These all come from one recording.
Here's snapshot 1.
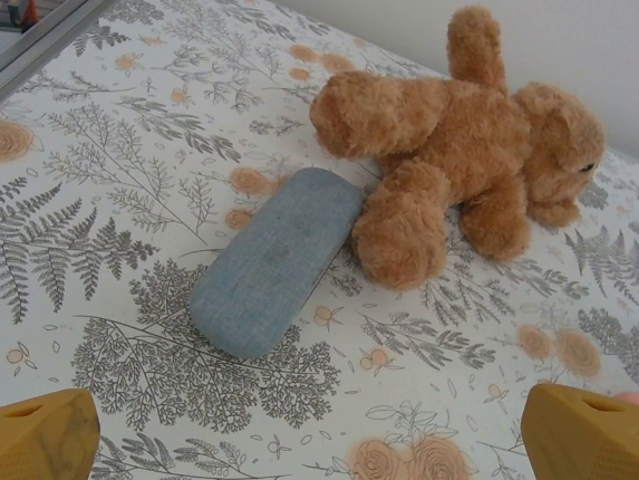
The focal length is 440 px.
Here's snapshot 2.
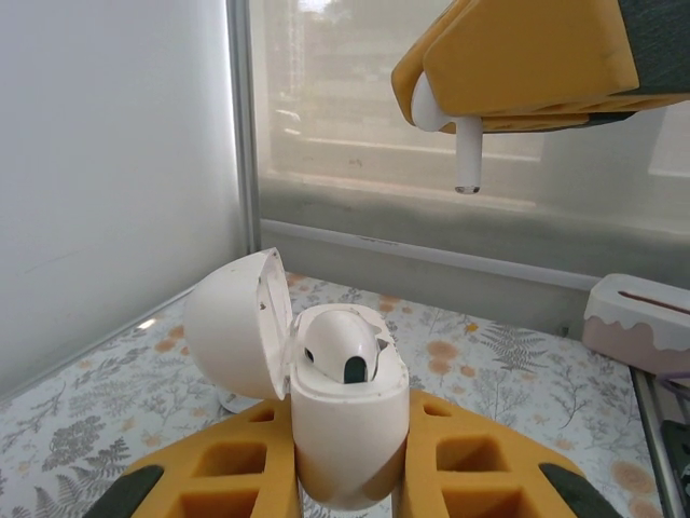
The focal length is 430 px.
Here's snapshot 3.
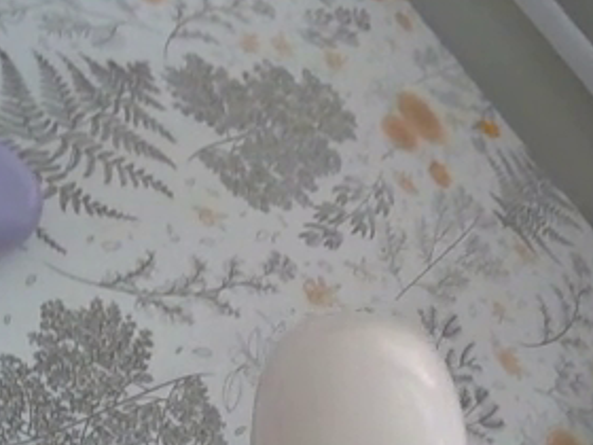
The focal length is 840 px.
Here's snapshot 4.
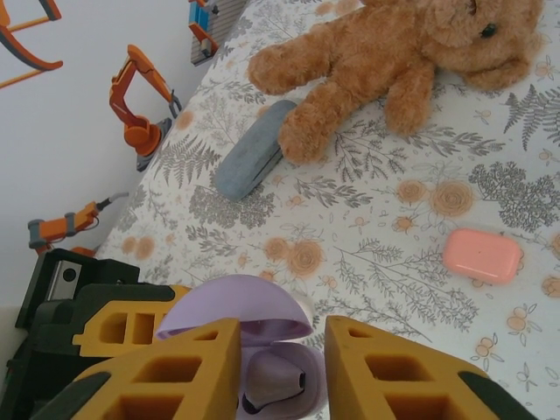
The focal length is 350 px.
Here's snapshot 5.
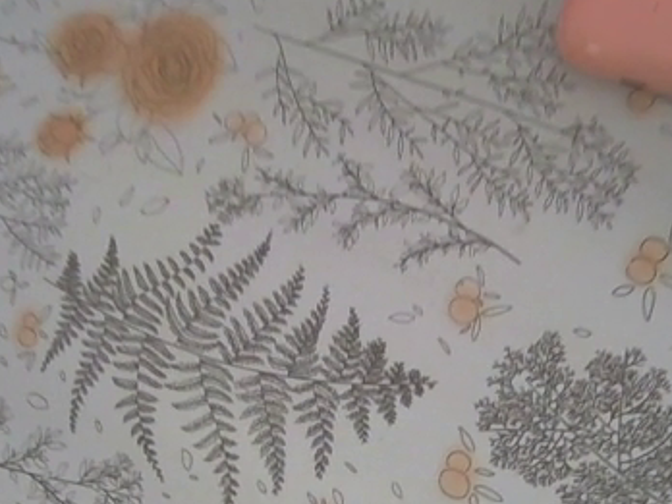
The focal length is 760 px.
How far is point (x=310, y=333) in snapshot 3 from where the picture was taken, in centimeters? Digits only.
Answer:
7.7
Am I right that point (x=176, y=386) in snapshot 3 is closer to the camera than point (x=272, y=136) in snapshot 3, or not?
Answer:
Yes.
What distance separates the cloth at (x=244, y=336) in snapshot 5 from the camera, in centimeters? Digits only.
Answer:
29.0
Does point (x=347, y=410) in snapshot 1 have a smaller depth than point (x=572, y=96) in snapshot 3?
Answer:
Yes.
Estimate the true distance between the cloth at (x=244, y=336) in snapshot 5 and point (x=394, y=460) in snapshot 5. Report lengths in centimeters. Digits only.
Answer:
7.3
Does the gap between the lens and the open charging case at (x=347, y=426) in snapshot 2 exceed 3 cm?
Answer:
Yes.
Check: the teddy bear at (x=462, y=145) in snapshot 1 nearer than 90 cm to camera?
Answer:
Yes.
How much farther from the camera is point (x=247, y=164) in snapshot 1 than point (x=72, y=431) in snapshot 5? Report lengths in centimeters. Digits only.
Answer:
5.4
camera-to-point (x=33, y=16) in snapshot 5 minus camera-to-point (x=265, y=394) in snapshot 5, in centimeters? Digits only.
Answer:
5.3
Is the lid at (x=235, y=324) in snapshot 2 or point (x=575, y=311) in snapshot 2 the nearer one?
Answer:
lid at (x=235, y=324) in snapshot 2
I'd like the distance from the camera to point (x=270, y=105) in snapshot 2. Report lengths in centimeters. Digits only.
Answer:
86.7
